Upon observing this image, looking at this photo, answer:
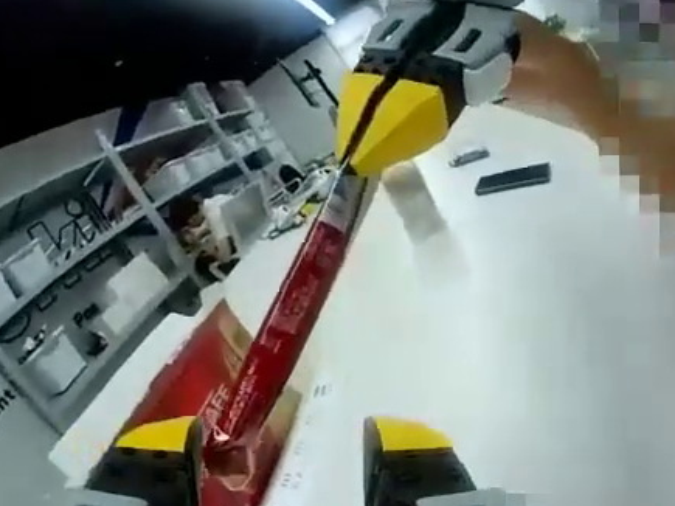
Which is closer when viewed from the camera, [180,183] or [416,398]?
[416,398]

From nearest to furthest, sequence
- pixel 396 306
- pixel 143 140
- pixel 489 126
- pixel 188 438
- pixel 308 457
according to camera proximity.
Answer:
pixel 188 438 < pixel 308 457 < pixel 396 306 < pixel 489 126 < pixel 143 140

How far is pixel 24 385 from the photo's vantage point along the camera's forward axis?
93.4 centimetres

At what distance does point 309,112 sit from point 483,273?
191.50 inches

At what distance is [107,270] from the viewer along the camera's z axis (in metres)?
2.128

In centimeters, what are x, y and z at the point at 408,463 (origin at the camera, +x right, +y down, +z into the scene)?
(2.3, 5.9, 7.9)

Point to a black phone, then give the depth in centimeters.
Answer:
(514, 179), 57.1 centimeters

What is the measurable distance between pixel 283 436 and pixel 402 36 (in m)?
0.383

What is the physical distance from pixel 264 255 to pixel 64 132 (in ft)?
8.638

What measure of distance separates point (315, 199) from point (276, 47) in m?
4.360

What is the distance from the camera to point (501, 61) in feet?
0.401

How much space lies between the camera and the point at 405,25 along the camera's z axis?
143mm

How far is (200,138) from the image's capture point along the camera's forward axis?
3356 mm

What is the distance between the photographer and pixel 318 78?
1.931 m

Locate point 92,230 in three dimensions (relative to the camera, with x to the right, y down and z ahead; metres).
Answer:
(-1.962, -0.209, 2.108)

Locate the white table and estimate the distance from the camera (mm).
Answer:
(537,360), 255 mm

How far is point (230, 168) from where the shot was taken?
3.364 meters

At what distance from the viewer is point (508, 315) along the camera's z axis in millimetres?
326

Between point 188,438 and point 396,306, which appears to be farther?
point 396,306

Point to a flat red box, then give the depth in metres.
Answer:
[188, 391], 0.251 metres
